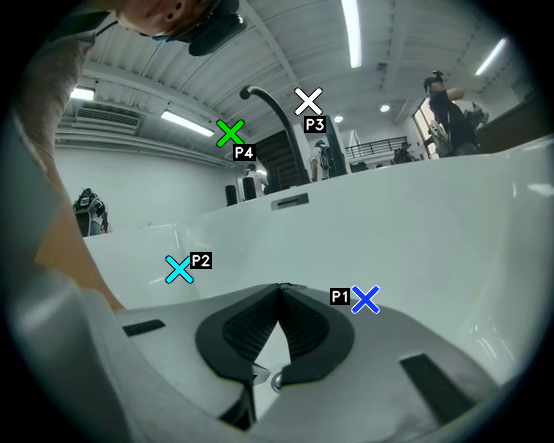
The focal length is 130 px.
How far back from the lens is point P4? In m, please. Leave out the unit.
2.94

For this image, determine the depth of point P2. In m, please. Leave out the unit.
0.70

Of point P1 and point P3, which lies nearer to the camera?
point P1

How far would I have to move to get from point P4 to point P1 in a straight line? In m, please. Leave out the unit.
3.89

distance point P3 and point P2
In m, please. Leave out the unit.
3.59

